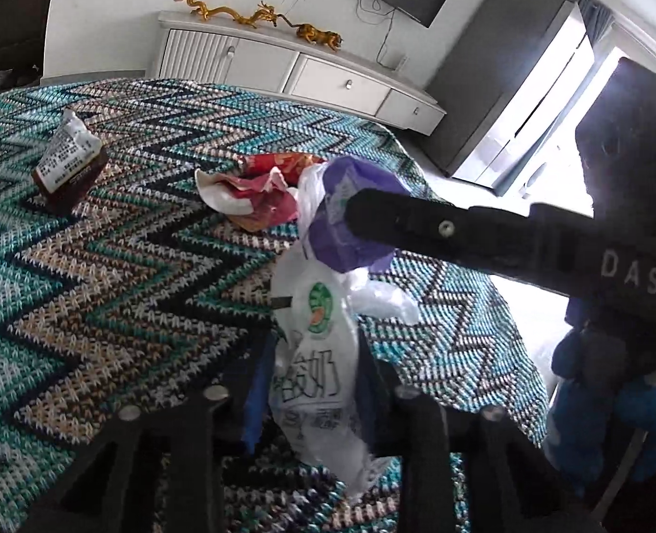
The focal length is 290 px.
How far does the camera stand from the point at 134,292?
116mm

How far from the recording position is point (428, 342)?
181mm

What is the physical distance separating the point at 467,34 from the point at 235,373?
2.408 m

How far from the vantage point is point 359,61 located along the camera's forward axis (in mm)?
1306

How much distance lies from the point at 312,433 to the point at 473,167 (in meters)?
2.236

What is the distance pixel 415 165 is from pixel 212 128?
0.239 metres

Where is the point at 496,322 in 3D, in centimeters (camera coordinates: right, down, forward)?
(15.4, 5.2, 23.4)

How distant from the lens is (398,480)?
4.58 inches

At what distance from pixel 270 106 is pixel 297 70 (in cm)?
110.5

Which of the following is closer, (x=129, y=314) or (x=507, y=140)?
(x=129, y=314)

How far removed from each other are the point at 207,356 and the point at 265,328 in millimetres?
33

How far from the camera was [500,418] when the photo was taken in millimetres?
65

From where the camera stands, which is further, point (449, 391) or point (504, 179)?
point (504, 179)

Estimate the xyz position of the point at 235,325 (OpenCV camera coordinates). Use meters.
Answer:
(-0.043, 0.028, 0.132)

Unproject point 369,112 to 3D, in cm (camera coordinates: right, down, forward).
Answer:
(24.9, -88.8, 152.6)

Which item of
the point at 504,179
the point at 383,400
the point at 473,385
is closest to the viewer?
the point at 383,400

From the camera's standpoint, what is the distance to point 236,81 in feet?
3.419

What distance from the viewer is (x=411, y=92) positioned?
149.4 centimetres

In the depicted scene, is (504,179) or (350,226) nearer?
(350,226)

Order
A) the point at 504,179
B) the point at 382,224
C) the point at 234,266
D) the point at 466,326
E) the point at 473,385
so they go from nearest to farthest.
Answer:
the point at 382,224
the point at 234,266
the point at 473,385
the point at 466,326
the point at 504,179

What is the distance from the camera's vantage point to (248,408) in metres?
0.073

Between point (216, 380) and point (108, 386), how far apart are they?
0.048m

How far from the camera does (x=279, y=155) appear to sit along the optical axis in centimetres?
18.6
